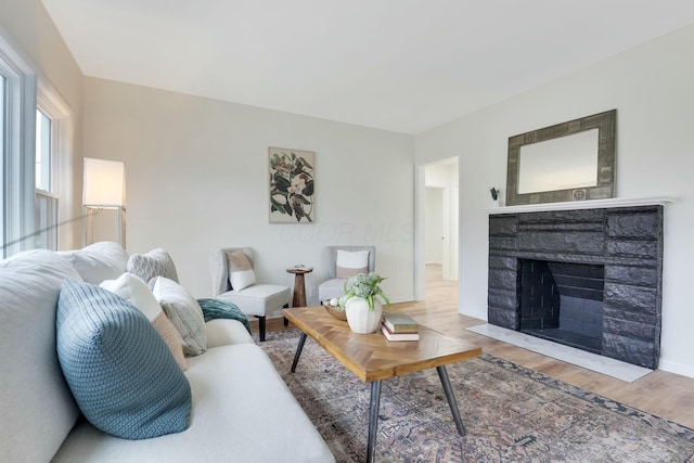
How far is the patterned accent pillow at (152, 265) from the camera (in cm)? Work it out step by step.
Edges: (126, 268), (176, 268)
Real span ~ 30.5 cm
Apparent span = 176 - 126 = 50 px
Focal length ~ 330 px
Distance from the camera = focal length * real span / apparent span = 330 * 30.5 / 50 = 201.3 cm
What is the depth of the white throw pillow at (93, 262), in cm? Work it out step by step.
Edges: (58, 252), (128, 257)
Real span ~ 34.4 cm
Apparent span = sqrt((128 - 58)**2 + (257 - 252)**2) = 70 px
Distance from the camera = focal length * real span / apparent span = 330 * 34.4 / 70 = 162.2 cm
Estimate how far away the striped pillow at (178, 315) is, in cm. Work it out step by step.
Edges: (159, 275), (200, 355)
Real span ~ 42.4 cm
Apparent span = sqrt((200 - 159)**2 + (355 - 275)**2) = 90 px
Distance from the camera = focal length * real span / apparent span = 330 * 42.4 / 90 = 155.5 cm
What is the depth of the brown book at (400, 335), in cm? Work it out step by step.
Edges: (381, 331), (419, 339)
Real span ~ 20.7 cm
Apparent span = sqrt((419 - 381)**2 + (339 - 331)**2) = 39 px
Distance from the camera = focal length * real span / apparent span = 330 * 20.7 / 39 = 175.2 cm
